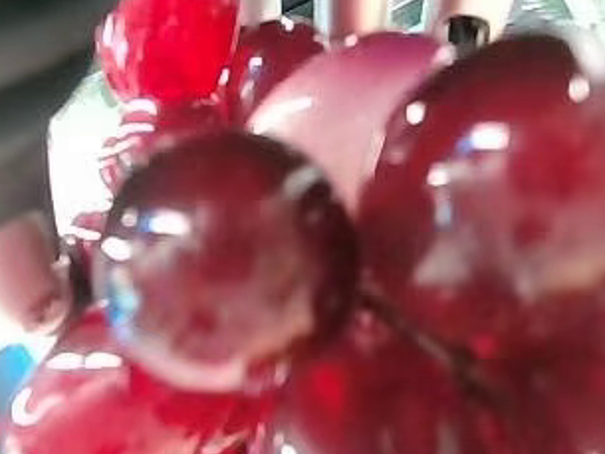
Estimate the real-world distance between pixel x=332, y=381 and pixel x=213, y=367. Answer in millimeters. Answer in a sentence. The Euclidean distance from pixel x=332, y=381 to pixel x=213, y=367 measures 13 millimeters.
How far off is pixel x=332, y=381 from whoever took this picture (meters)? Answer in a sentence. The distance between the lens and pixel x=332, y=381 is 0.067 meters.
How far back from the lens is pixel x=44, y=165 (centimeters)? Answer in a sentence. In this image, the depth of pixel x=44, y=165 is roughly 7.6 centimeters.
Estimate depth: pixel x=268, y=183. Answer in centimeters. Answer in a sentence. Pixel x=268, y=183 is at a depth of 6.9 centimeters.
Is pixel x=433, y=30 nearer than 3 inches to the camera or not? No
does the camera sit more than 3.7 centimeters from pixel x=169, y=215 Yes
